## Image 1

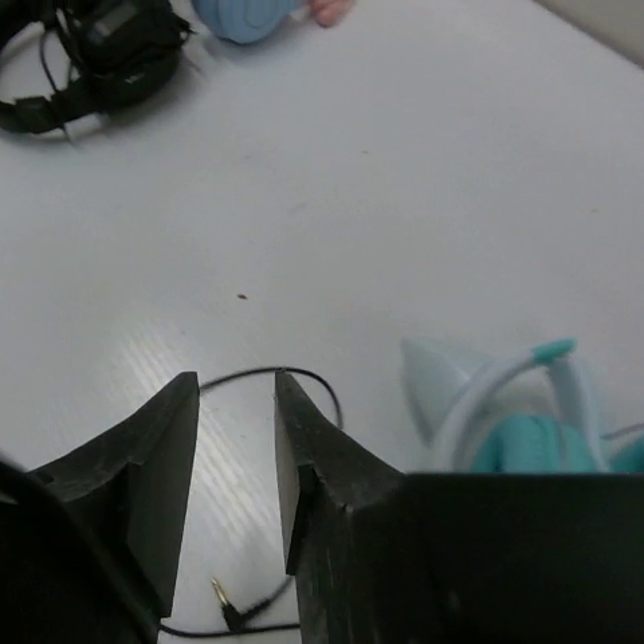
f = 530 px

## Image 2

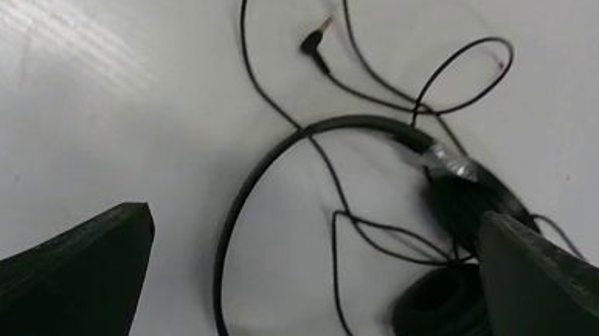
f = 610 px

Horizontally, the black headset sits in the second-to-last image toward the left.
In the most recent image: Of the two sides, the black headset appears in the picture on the right.
